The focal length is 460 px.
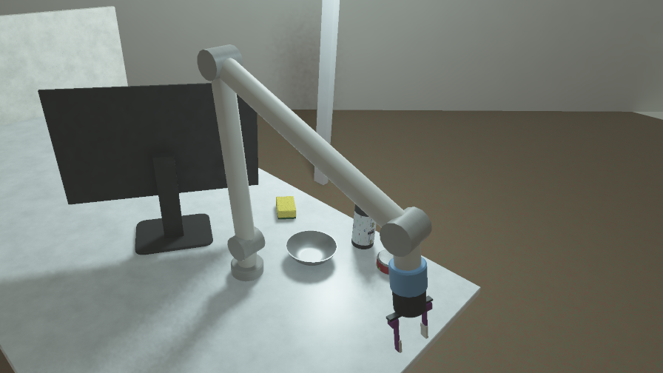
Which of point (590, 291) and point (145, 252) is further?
point (590, 291)

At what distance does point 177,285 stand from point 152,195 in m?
0.279

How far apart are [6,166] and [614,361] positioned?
2.509 metres

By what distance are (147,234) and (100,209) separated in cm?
24.6

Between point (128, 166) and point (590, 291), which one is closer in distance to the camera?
point (128, 166)

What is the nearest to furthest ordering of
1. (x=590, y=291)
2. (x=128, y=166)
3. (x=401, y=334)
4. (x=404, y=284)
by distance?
(x=404, y=284) → (x=401, y=334) → (x=128, y=166) → (x=590, y=291)

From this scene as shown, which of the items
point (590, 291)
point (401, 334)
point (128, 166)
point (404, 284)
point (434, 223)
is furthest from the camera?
point (434, 223)

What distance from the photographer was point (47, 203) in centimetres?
151.9

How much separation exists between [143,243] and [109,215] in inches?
8.50

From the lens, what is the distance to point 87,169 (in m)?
1.234

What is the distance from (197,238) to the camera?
1391mm

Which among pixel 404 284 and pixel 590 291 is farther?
pixel 590 291

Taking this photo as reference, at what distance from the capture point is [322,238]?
1400mm

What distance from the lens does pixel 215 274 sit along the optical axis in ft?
4.176

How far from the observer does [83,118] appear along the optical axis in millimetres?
1166

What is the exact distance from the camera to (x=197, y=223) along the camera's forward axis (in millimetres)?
1460

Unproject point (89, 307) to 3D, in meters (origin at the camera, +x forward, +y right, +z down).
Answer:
(1.144, -0.600, 0.300)

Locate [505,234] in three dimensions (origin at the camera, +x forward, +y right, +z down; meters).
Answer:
(2.653, 0.997, 0.274)

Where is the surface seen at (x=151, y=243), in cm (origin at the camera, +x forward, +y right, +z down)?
(135.7, -52.9, 16.8)

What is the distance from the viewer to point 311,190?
2945 millimetres

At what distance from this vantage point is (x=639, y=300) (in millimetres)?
2235

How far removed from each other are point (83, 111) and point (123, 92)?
0.360ft

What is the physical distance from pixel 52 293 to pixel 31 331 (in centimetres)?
12.7
